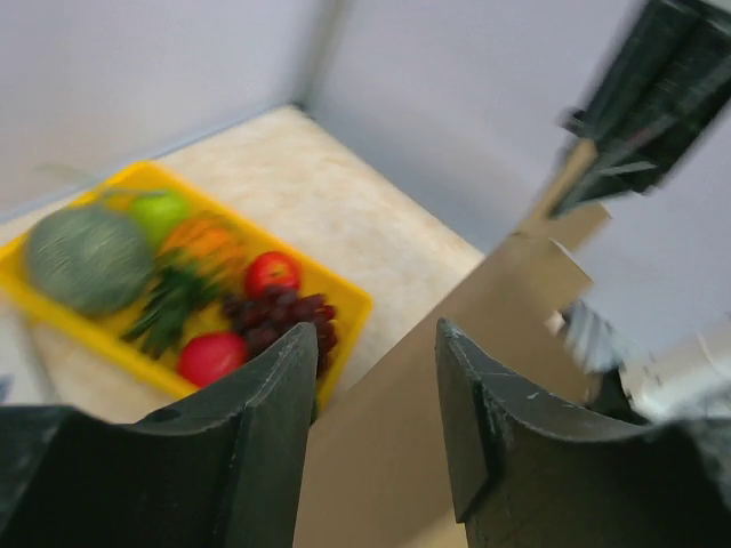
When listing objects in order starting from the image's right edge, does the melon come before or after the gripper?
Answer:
after
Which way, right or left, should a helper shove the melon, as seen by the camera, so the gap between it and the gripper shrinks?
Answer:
right
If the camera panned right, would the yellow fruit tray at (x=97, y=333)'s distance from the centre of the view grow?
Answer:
yes
